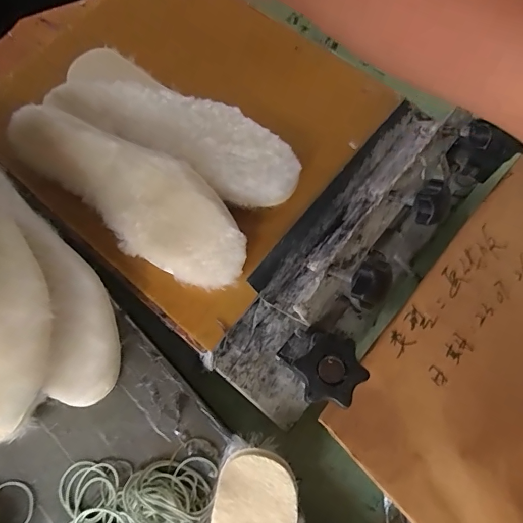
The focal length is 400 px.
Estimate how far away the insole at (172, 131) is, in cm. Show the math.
Edge pixels: (68, 67), (295, 189)
True span ≈ 26.2 cm
Span in the image = √((295 - 68)² + (189 - 67)²) = 258 px
Depth = focal length · true span / span in the image = 400 · 26.2 / 258 = 40.6 cm
